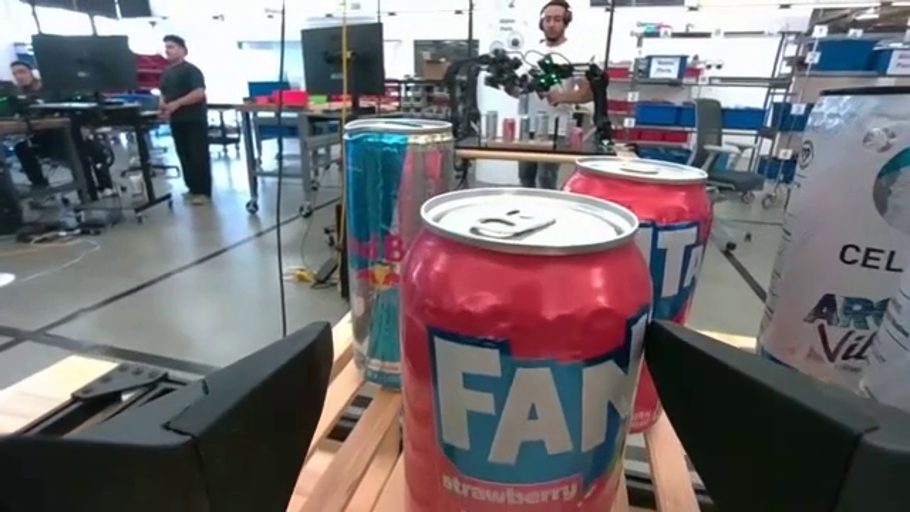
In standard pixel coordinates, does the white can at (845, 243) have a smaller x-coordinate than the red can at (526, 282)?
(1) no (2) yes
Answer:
(1)
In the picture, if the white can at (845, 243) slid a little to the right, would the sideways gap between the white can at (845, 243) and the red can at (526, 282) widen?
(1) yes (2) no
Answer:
(1)
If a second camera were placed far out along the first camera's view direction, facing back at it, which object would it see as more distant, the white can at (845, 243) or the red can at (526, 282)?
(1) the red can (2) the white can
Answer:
(1)
